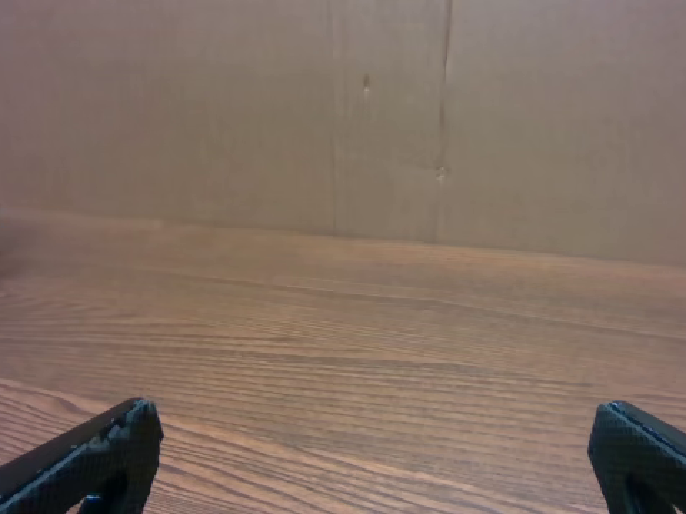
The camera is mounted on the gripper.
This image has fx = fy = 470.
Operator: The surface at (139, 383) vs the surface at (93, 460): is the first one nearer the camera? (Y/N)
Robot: N
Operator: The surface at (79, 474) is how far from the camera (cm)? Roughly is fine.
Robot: approximately 7cm
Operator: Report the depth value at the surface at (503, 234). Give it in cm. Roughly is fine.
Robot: approximately 60cm
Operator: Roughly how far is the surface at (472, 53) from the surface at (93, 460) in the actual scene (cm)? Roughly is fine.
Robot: approximately 57cm
